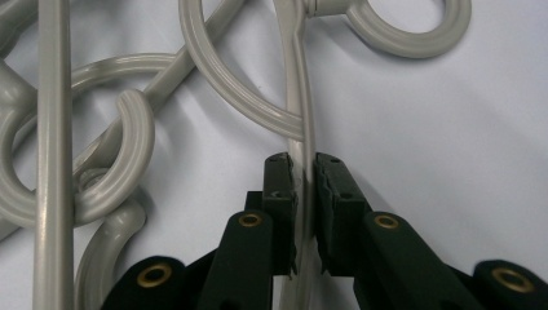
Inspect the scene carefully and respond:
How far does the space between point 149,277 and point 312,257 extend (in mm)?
46

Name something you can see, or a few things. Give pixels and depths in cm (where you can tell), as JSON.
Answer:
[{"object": "hanger", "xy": [297, 116]}, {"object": "hook", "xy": [400, 32], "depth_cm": 11.9}]

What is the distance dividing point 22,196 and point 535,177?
187 mm

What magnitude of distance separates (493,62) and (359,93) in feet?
0.20

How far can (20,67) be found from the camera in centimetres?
14.3

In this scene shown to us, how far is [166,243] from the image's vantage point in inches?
4.23

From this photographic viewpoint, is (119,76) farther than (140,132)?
Yes

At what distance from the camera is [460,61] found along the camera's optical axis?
0.13 metres

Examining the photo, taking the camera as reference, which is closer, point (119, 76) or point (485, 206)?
point (485, 206)

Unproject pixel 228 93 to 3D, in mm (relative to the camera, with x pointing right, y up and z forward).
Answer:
(-15, 21, 95)

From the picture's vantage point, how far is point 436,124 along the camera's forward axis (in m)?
0.12

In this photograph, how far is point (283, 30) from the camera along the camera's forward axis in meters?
0.10

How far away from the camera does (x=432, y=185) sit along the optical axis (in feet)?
0.35

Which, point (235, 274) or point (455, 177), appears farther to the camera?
point (455, 177)

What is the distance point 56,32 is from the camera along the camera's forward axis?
0.09 meters

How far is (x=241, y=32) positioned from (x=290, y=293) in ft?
0.39

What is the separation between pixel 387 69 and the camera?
0.13m

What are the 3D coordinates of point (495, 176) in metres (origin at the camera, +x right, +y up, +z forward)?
(0.086, -0.008, 0.108)
